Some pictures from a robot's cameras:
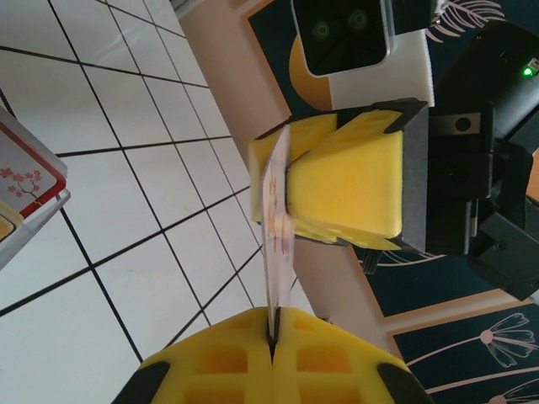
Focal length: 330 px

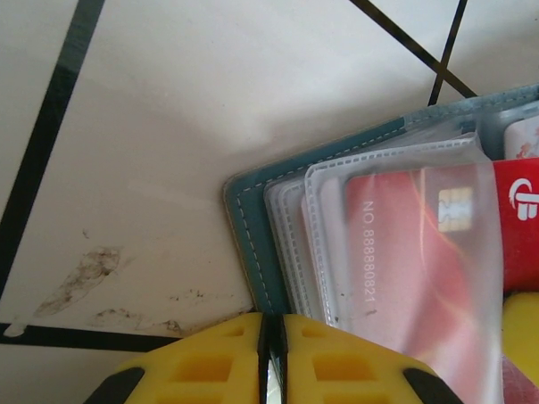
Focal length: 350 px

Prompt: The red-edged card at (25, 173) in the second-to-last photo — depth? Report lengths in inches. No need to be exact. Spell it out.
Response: seven inches

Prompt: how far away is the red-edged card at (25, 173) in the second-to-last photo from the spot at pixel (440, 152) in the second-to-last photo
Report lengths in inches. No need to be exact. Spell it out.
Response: nine inches

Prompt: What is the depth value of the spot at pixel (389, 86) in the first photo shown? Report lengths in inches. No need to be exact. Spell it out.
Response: six inches

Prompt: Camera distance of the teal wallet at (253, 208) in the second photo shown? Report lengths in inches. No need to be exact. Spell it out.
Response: three inches

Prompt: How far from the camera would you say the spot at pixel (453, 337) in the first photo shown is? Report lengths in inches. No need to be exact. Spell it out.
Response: twenty-five inches

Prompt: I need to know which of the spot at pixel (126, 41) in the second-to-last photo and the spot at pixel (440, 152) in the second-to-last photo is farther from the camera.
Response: the spot at pixel (126, 41) in the second-to-last photo

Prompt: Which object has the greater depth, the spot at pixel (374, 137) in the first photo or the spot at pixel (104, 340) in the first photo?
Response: the spot at pixel (104, 340) in the first photo

